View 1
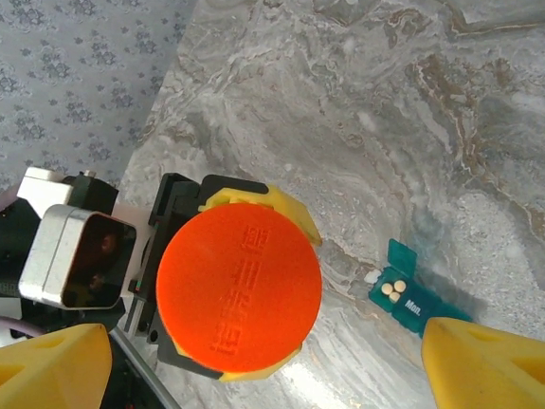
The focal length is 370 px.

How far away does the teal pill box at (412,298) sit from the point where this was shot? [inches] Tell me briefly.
Roughly 13.6 inches.
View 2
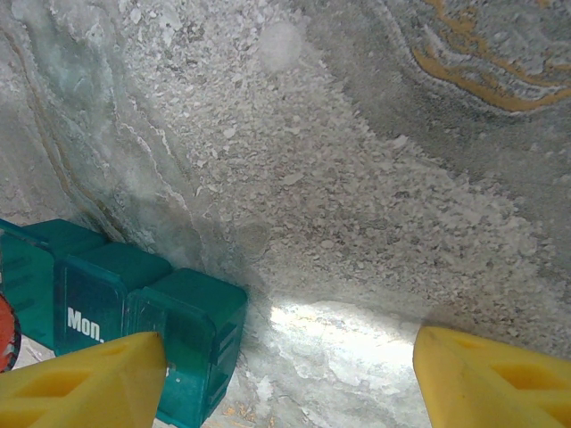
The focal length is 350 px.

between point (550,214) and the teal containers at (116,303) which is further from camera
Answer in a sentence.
The teal containers at (116,303) sit farther back.
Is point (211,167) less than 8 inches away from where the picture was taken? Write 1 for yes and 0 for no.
1
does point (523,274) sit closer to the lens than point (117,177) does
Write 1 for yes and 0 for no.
1
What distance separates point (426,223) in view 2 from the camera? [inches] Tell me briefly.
About 3.4 inches.
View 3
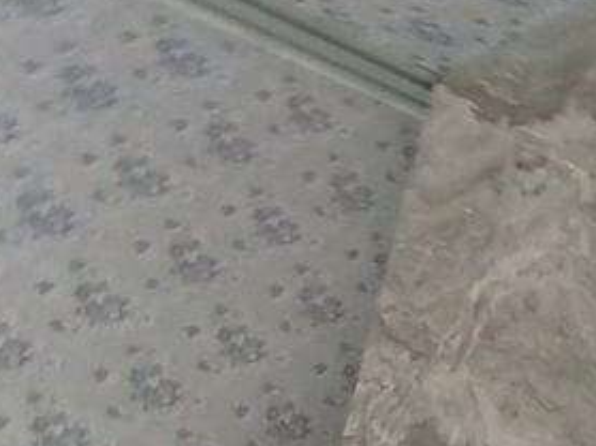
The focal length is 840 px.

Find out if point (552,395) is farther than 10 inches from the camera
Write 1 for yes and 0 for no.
1
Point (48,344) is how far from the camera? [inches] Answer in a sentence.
I'd say 28.3 inches.
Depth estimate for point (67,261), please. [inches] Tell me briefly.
Estimated at 28.8 inches.
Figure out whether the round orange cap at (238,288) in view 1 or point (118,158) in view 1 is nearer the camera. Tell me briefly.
Looks like the round orange cap at (238,288) in view 1.
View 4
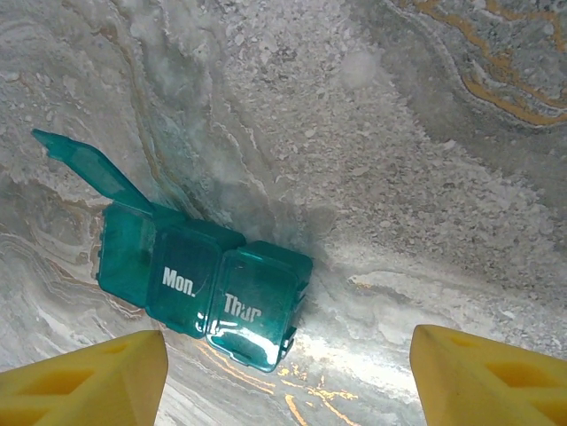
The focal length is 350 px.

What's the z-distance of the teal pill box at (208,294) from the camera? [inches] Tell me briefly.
Somewhere near 4.8 inches.
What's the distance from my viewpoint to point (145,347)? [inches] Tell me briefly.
3.2 inches, roughly.
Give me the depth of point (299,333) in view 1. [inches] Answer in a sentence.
That's 4.2 inches.
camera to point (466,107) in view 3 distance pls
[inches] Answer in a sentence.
It's about 28.6 inches away.
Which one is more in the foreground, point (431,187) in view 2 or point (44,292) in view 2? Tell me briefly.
Closer: point (431,187) in view 2
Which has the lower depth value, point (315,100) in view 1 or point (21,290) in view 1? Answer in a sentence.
Pretty sure it's point (21,290) in view 1.
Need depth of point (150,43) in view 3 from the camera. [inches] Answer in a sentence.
Point (150,43) in view 3 sits about 30.7 inches away.
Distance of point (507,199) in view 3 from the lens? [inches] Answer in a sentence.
The camera is 24.0 inches from point (507,199) in view 3.
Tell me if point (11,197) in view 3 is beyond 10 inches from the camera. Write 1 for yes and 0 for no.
1
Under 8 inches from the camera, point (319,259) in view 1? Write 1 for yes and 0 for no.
0
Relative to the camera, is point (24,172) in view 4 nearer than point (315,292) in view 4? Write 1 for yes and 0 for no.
0
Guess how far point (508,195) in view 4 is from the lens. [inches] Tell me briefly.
Depth: 4.2 inches.
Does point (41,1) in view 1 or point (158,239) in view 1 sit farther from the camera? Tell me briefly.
Looks like point (41,1) in view 1.
